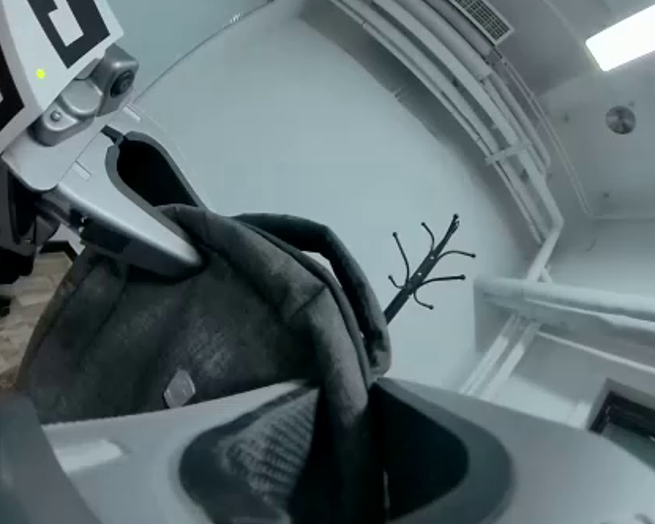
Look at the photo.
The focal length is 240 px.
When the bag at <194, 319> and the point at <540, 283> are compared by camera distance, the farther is the point at <540, 283>.
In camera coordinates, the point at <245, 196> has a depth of 1.54m.
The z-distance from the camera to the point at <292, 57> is 1.50m.
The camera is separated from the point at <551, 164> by 1.39m.
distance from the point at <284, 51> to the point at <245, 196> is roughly 1.20m
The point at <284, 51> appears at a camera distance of 1.48m.
